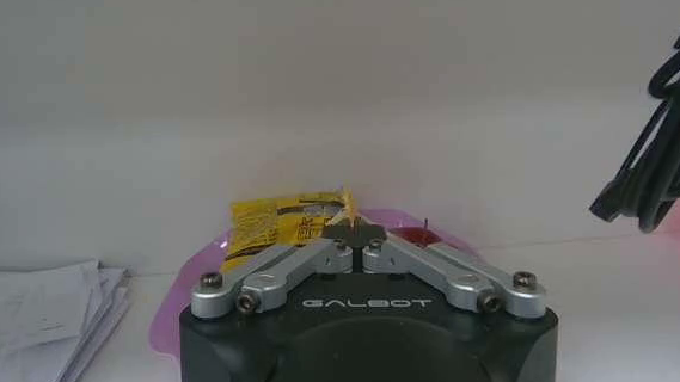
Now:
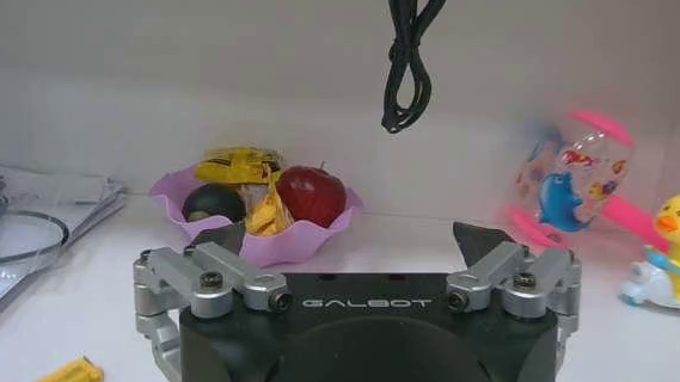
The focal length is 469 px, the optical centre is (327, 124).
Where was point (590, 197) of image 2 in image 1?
out of view
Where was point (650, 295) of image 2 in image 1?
out of view
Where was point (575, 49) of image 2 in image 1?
out of view
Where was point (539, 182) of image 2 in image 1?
out of view
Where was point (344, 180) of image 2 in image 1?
[439, 222]
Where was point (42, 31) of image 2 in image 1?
out of view
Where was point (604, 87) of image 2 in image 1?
out of view
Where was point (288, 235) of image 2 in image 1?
out of view
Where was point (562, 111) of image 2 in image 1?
out of view
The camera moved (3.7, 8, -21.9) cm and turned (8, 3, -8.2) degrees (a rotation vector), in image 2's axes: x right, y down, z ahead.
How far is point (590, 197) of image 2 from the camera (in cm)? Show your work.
Same point in image 1: out of view, so can't triangulate
Depth ≈ 53.7 cm
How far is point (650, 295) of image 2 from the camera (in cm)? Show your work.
Same point in image 1: out of view, so can't triangulate
Depth ≈ 44.3 cm
